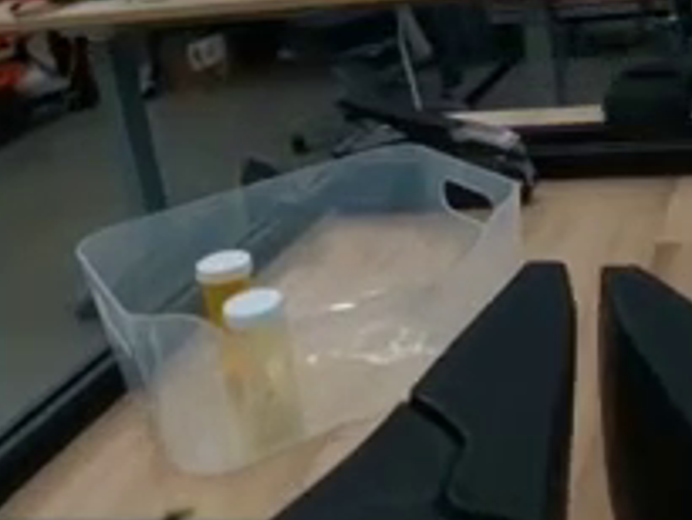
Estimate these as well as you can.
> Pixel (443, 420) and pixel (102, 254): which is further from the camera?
pixel (102, 254)
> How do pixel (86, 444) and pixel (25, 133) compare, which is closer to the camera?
pixel (86, 444)
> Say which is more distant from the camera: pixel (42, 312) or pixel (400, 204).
pixel (42, 312)
